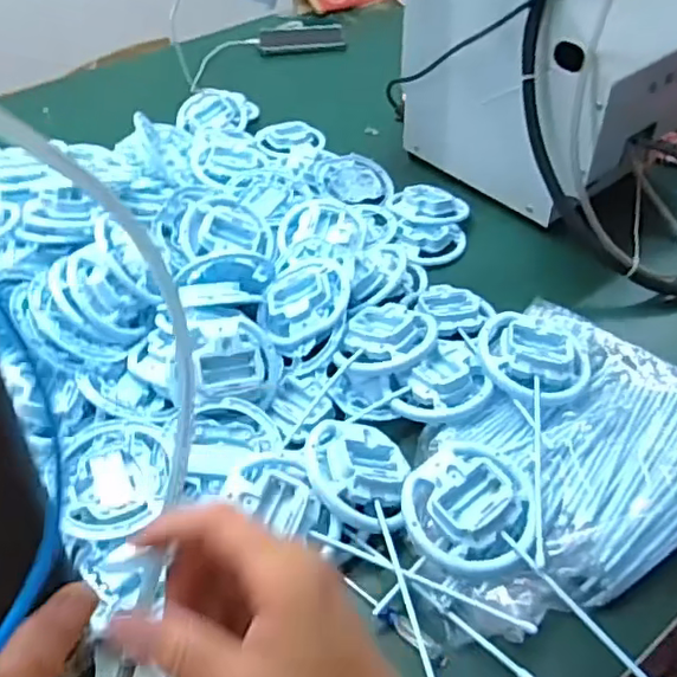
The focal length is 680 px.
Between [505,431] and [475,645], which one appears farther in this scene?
[505,431]

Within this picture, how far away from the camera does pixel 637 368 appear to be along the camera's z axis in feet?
2.121

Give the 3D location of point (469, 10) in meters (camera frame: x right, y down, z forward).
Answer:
(0.150, -0.377, 0.769)

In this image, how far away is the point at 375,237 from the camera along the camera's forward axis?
814 mm

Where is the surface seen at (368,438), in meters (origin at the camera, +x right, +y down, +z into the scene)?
(0.025, 0.083, 0.579)

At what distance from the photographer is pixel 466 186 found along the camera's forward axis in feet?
3.019

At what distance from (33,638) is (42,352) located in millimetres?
398

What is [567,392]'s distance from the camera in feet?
2.078

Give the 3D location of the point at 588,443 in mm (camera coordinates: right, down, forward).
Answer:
(213, 89, 590)

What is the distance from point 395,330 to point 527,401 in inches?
5.27

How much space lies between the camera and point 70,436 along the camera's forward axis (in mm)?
571

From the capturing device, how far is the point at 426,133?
932 millimetres

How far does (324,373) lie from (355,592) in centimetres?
21.1

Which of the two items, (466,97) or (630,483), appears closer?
(630,483)

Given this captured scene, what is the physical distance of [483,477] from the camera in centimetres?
54.2

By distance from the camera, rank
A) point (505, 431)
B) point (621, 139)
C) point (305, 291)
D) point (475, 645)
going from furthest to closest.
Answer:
point (621, 139) → point (305, 291) → point (505, 431) → point (475, 645)

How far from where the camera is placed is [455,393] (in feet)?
2.039

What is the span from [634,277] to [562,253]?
3.74 inches

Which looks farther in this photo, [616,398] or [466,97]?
[466,97]

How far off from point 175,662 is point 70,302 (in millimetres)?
447

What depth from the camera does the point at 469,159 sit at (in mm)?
886

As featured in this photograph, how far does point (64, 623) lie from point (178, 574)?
4.9 centimetres

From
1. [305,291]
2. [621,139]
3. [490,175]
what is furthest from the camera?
[490,175]
